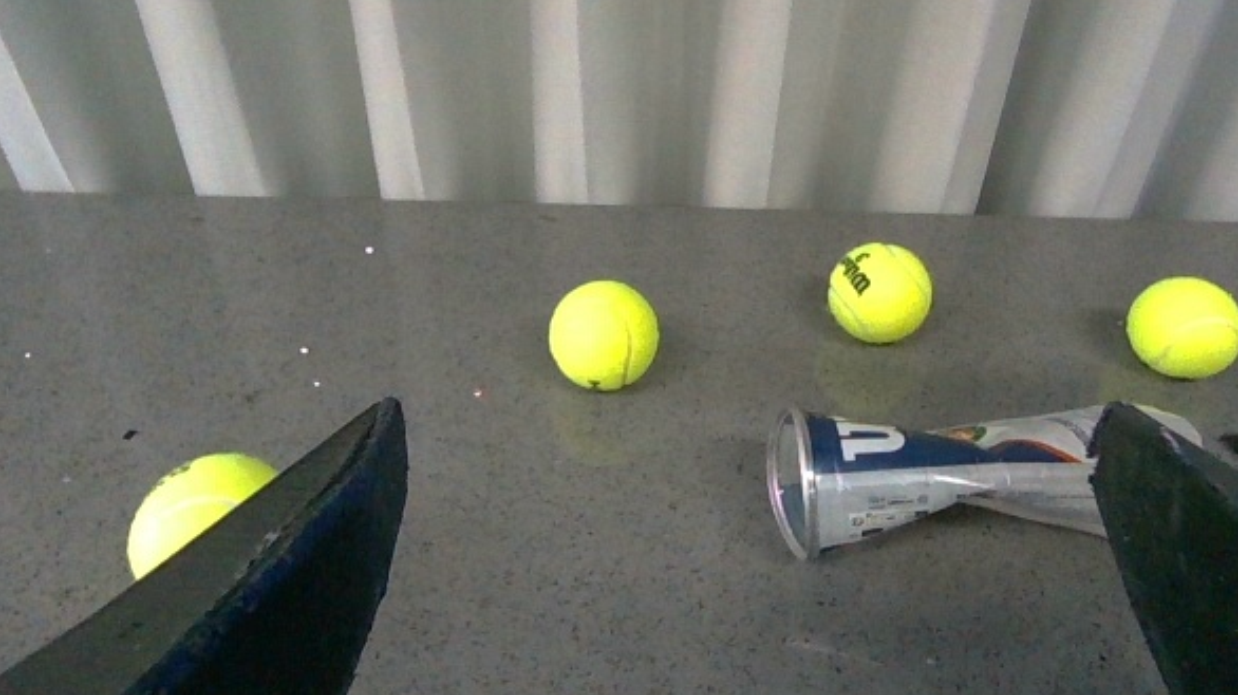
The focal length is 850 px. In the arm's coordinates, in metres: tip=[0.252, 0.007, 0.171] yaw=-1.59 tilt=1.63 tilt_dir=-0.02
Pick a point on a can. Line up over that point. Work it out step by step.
Can: pixel (953, 465)
Where the gripper would land: below the image
Offset right in the image ≈ 0.126 m
Offset up in the image ≈ 0.218 m
Image right, in the arm's axes = (cos(yaw), sin(yaw)) = (cos(-1.59), sin(-1.59)) = (-0.019, -1.000)
Image up, in the arm's axes = (-sin(yaw), cos(yaw)) = (1.000, -0.019)
Move = offset right * image right + offset up * image up = 0.126 * (-0.019, -1.000) + 0.218 * (1.000, -0.019) = (0.216, -0.130) m
Goal = tip + move = (0.252, 0.007) + (0.216, -0.130) = (0.468, -0.123) m
Length of the move = sqrt(0.216^2 + (-0.130)^2) = 0.252 m
Lined up before the move (within 0.02 m)? 0.252 >= 0.02, so no
